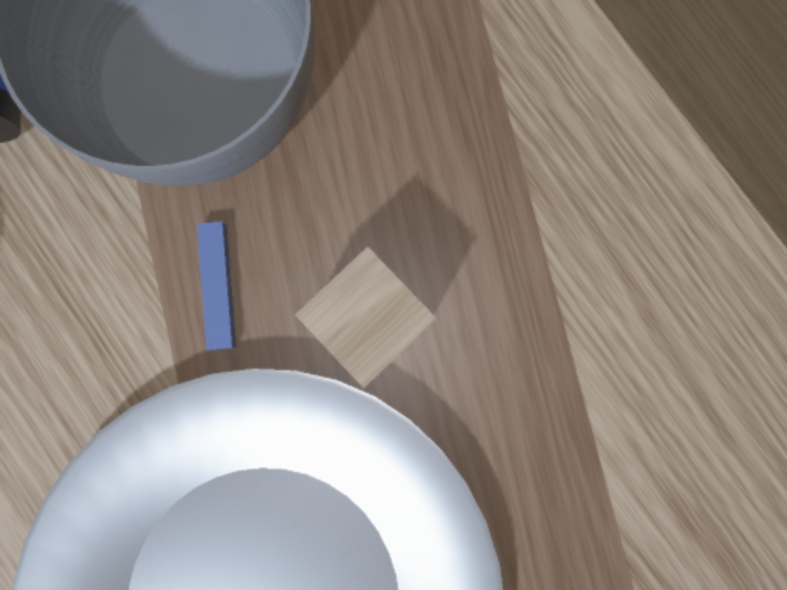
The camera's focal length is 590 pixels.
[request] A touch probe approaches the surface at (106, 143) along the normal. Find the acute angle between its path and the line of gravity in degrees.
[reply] 67°
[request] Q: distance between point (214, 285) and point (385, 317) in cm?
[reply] 10.0 centimeters
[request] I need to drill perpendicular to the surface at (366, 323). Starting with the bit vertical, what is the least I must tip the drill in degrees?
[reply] 0°
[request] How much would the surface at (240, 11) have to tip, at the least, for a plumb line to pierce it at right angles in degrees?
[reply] 0°
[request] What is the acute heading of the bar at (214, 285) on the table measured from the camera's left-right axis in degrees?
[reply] 84°
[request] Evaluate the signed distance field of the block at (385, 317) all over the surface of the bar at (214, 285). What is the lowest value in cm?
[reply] 4.1 centimeters
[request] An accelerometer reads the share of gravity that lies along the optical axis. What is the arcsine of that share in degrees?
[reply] 85°
